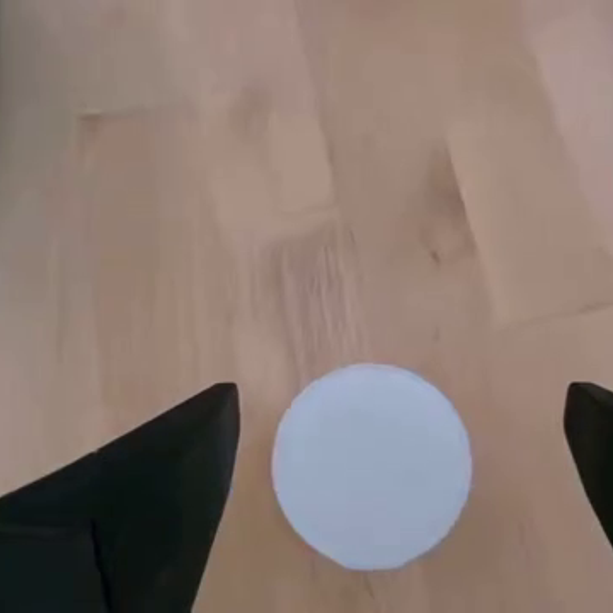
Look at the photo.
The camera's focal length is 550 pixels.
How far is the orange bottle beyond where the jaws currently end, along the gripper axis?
0.006 m ahead.
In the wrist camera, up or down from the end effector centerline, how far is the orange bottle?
You need 0.019 m down.
